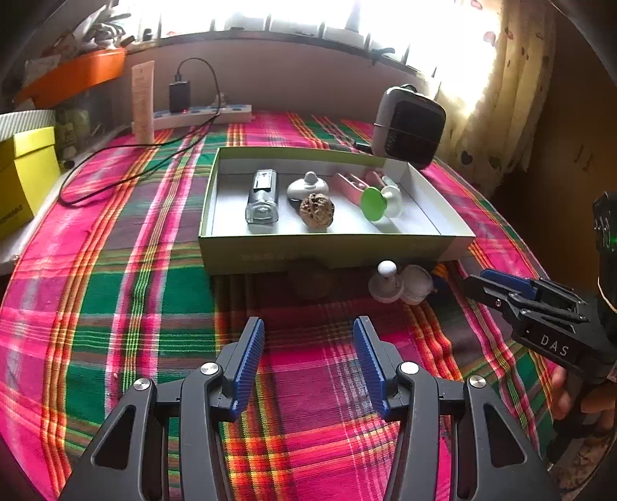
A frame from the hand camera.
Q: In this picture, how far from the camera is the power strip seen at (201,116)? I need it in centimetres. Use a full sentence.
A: Measured from the camera, the power strip seen at (201,116) is 35.6 cm away.
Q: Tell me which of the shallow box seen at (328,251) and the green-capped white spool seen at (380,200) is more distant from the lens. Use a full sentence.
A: Seen from the camera, of the shallow box seen at (328,251) and the green-capped white spool seen at (380,200) the further one is the green-capped white spool.
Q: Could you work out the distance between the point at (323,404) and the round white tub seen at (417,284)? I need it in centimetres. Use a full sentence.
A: The estimated distance from the round white tub seen at (417,284) to the point at (323,404) is 10.6 cm.
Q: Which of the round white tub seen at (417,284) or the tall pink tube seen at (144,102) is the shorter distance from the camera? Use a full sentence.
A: Looking at the round white tub seen at (417,284) and the tall pink tube seen at (144,102), the camera sits closer to the round white tub.
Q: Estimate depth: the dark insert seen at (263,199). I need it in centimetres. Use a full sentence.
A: The estimated depth of the dark insert seen at (263,199) from the camera is 18.5 cm.
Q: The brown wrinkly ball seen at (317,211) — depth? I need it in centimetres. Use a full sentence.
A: Looking through the camera, the brown wrinkly ball seen at (317,211) is about 18.5 cm away.
